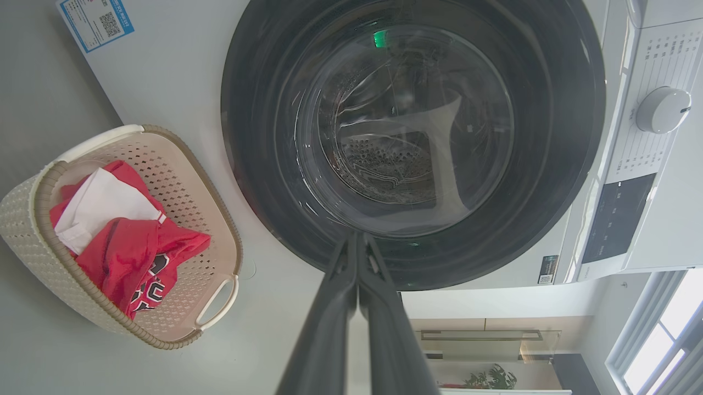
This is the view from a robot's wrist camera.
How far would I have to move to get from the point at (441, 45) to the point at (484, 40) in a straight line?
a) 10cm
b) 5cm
b
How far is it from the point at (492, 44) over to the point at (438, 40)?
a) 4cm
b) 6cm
b
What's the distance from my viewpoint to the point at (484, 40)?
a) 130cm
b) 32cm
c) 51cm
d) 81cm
b
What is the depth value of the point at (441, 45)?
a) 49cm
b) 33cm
b
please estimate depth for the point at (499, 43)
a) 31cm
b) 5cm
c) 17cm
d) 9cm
a
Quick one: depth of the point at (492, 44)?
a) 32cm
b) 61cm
a
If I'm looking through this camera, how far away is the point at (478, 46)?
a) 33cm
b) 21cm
a
